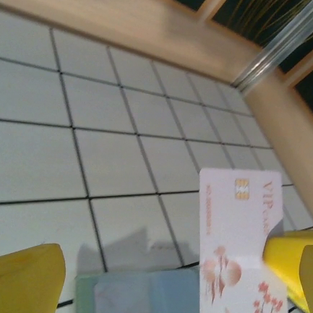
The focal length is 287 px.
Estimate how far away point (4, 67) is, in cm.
35.4
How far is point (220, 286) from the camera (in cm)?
15.2
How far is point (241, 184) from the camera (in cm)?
16.3
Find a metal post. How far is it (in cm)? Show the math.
Pixel: (308, 30)
Edge pixels: (290, 22), (306, 39)
Apparent span = √((306 − 290)² + (39 − 22)²) = 23 px
True span ≈ 5.9 cm
Distance from the camera = focal length × true span / apparent span = 287 × 5.9 / 23 = 73.6 cm
